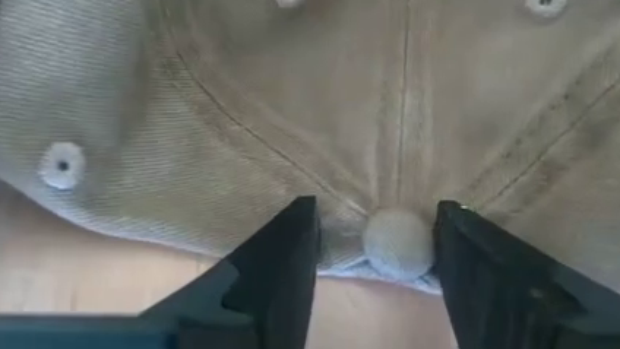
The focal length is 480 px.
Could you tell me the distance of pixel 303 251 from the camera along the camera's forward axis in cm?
8.4

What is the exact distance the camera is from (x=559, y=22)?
0.118 metres

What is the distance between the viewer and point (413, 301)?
0.110 m

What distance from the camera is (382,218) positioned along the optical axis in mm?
102

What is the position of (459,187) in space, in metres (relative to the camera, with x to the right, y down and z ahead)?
(0.033, 0.003, 0.103)

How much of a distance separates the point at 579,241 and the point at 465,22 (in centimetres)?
6.0

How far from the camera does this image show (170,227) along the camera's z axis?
0.110m

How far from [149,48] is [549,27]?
0.333 feet

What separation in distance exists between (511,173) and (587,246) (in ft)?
0.069

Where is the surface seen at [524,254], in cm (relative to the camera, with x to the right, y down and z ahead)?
(3.5, 1.3, 7.6)

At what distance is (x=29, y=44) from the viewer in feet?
0.360

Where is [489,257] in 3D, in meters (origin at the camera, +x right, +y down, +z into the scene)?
(0.029, 0.014, 0.077)

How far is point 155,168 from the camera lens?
0.378ft

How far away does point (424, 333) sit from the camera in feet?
0.355

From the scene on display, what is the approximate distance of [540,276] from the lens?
69 mm

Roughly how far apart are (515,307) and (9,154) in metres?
0.110

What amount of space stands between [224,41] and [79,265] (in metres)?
0.064

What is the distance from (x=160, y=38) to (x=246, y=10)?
0.023 meters
